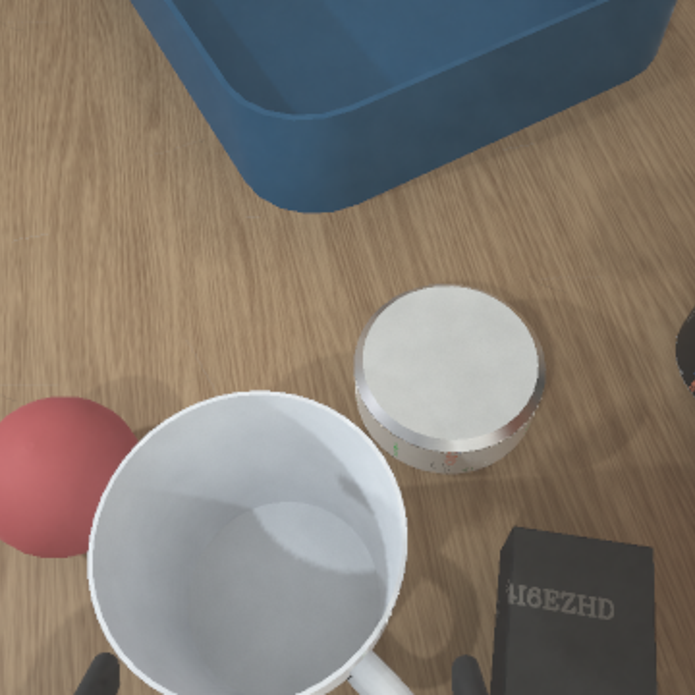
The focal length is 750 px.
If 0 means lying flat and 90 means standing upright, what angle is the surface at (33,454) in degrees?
7

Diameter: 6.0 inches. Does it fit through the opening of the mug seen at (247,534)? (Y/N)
N

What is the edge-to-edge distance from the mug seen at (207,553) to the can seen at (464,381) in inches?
1.3

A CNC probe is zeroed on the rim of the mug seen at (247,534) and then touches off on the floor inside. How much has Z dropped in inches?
3.7

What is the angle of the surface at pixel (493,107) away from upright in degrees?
0

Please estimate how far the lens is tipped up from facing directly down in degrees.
29

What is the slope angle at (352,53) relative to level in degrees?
0

